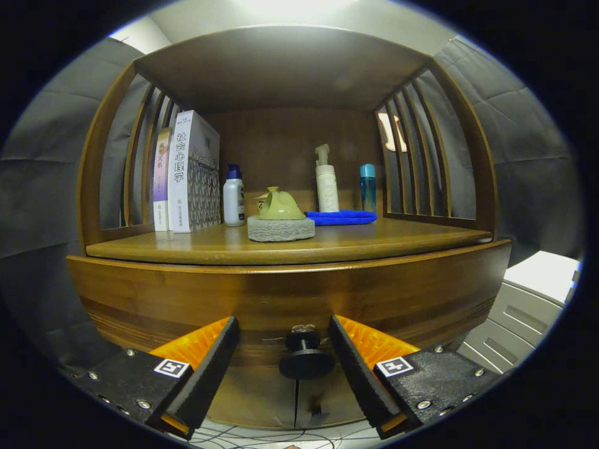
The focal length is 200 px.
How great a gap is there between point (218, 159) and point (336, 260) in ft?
1.337

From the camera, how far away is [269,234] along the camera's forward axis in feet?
0.669

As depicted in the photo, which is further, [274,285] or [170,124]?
[170,124]

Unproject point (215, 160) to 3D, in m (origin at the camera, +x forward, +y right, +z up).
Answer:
(0.416, -0.187, 0.169)

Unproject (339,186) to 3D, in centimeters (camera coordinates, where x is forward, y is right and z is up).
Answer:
(50.8, 10.3, 11.1)

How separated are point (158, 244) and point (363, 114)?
611 mm

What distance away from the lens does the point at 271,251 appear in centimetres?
15.9

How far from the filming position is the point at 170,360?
0.192ft

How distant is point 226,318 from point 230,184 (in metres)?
0.298

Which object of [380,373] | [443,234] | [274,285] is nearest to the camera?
[380,373]

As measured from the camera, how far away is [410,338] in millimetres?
151

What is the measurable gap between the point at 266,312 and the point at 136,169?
1.127ft

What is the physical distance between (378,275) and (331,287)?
3.7 cm

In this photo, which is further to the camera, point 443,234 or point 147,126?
point 147,126

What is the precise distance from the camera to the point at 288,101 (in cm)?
44.9

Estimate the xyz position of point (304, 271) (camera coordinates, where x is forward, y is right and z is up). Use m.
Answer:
(0.137, 0.004, -0.037)

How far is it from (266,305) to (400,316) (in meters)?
0.118

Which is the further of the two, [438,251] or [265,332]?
[438,251]

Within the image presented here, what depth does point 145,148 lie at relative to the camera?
27.5 centimetres

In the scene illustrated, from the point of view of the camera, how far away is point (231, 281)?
0.134 m

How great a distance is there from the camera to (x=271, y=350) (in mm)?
140

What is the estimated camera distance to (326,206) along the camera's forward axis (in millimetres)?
422

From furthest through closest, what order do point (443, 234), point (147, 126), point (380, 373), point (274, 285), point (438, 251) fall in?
point (147, 126), point (443, 234), point (438, 251), point (274, 285), point (380, 373)
